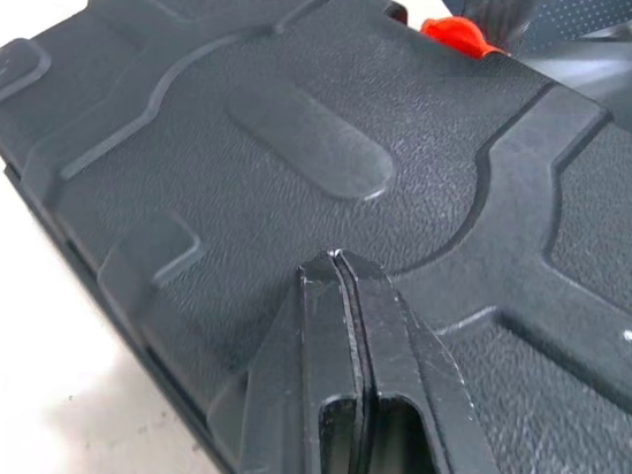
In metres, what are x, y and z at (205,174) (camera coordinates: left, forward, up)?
(0.029, 0.119, 0.017)

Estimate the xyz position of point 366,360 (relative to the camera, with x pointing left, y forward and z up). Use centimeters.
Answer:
(-0.7, 6.6, -1.8)

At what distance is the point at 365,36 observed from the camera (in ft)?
0.472

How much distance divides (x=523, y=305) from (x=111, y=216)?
100 millimetres

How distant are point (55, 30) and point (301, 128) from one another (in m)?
0.103

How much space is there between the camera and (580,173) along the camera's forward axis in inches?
4.47

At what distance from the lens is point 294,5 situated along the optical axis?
0.506ft

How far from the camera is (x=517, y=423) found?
8.5cm

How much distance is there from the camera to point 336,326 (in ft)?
0.229

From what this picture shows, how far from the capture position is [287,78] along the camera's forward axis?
5.34 inches

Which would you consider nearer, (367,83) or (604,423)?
(604,423)

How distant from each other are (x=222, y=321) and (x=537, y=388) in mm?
65

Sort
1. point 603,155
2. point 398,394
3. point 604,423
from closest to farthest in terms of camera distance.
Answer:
point 398,394, point 604,423, point 603,155

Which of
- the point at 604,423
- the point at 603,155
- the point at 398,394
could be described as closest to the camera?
the point at 398,394

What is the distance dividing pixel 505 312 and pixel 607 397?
0.076 feet

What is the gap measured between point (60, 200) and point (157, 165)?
28mm

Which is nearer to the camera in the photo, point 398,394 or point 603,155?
point 398,394

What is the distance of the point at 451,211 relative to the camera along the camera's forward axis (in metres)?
0.110

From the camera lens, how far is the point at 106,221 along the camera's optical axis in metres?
0.116

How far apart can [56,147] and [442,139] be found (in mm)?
108

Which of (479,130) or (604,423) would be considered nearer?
(604,423)

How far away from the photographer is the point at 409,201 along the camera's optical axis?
0.112m

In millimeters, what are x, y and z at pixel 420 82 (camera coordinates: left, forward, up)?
(-30, 132, 44)
